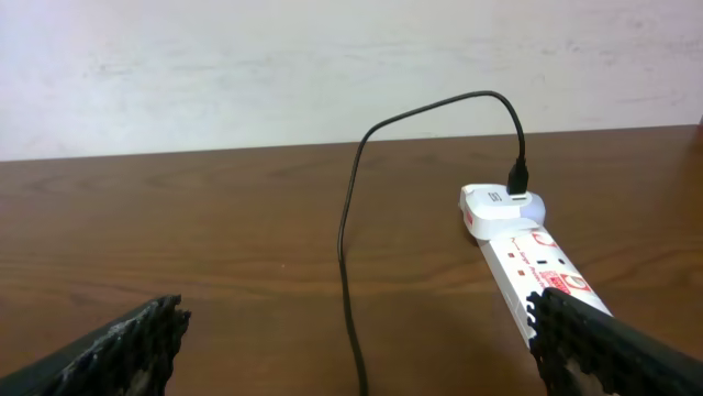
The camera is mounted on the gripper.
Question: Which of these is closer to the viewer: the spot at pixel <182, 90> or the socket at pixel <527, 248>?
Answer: The socket at pixel <527, 248>.

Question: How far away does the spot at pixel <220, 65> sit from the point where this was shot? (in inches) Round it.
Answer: 22 in.

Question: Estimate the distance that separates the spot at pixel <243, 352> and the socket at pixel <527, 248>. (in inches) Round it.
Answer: 10 in.

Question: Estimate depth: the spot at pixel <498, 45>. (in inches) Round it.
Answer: 21 in.

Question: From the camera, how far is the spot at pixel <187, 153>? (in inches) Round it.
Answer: 25 in.

